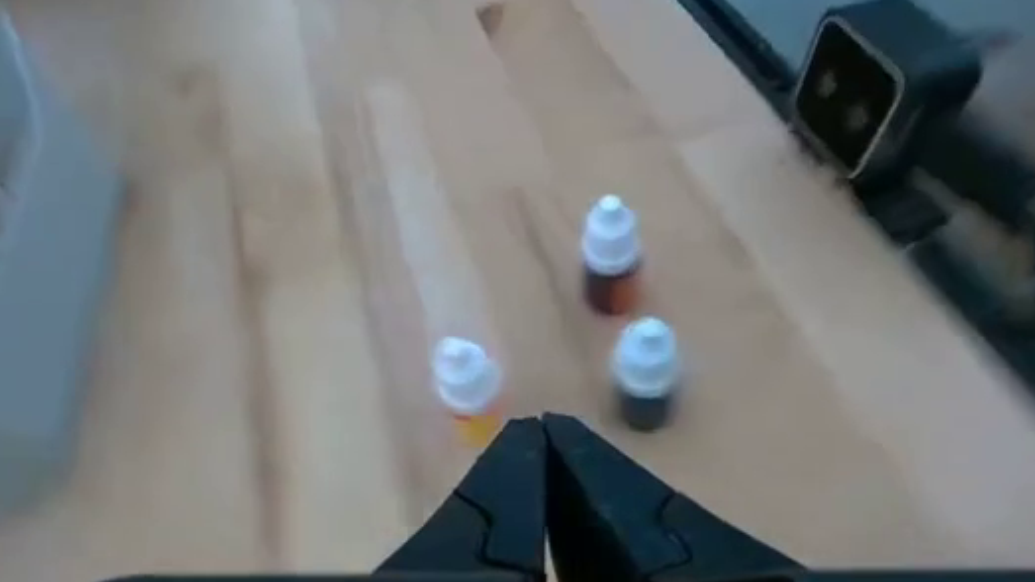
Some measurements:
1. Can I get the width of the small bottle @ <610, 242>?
roughly 18mm
